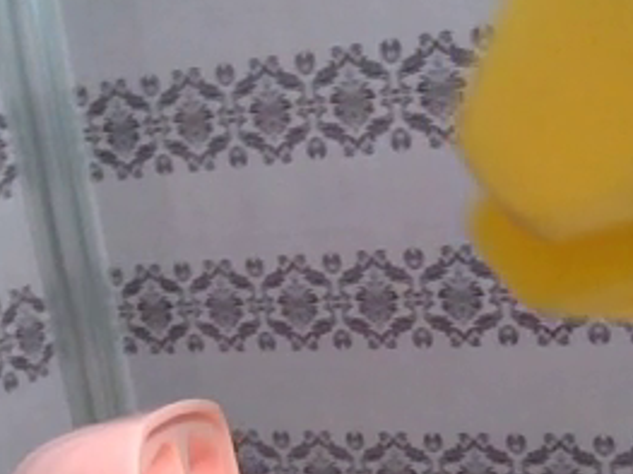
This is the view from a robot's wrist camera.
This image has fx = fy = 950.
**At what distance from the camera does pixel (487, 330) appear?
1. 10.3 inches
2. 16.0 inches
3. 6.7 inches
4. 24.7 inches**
4

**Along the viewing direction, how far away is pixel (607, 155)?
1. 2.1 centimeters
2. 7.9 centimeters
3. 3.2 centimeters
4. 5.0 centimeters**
2

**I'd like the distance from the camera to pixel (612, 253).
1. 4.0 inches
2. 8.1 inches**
1

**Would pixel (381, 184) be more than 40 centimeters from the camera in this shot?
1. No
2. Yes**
2

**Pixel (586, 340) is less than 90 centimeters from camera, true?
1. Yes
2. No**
1

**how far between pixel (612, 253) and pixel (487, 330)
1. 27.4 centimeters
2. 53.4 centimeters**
2

